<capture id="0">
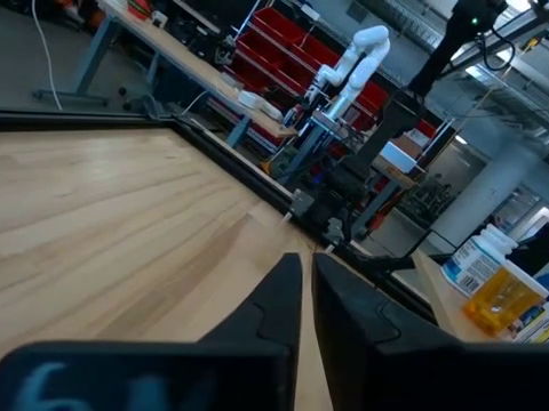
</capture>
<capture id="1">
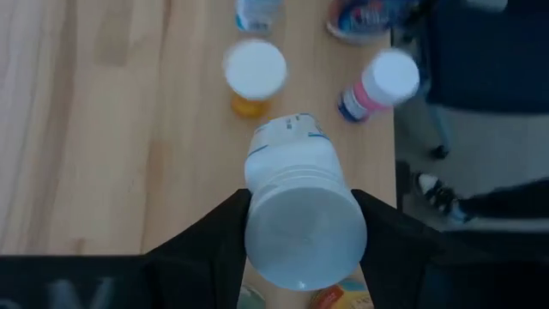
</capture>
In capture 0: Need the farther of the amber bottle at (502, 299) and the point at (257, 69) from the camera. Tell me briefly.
The point at (257, 69), I'd say.
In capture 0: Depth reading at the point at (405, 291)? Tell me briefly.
About 0.8 m from the camera.
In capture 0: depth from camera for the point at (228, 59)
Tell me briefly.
Approximately 3.6 m.
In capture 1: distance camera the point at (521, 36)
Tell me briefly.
Roughly 0.8 m from the viewpoint.
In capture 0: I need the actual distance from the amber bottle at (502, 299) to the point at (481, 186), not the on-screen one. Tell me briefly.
Roughly 5.3 m in a straight line.
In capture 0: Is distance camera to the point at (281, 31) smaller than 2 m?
No
